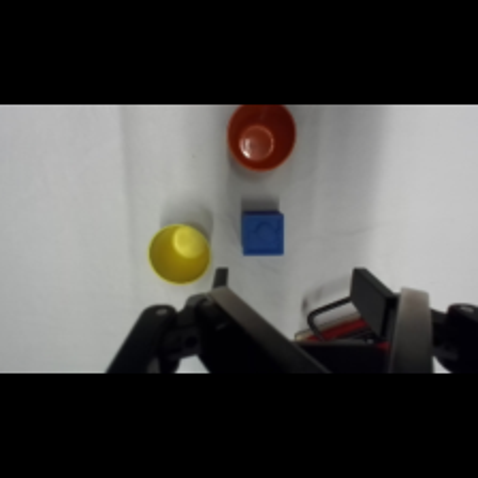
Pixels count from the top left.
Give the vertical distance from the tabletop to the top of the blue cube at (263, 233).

4.8 cm

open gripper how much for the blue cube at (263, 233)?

5.7 cm

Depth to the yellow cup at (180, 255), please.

40.6 cm

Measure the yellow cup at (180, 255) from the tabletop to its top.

7.0 cm

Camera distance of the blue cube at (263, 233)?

36.0 cm

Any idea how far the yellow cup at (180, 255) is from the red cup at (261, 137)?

21.4 cm

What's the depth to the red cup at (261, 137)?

37.1 cm

